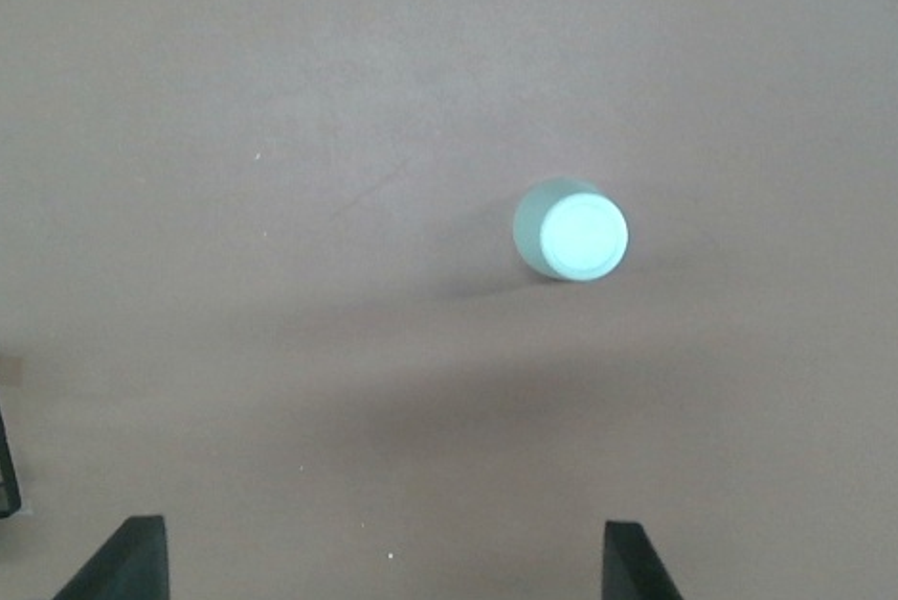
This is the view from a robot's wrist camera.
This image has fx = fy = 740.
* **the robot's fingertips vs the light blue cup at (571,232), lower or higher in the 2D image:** Lower.
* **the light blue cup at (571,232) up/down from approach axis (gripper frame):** 5cm up.
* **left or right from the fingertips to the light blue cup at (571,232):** Right.
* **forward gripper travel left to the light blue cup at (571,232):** 31cm.
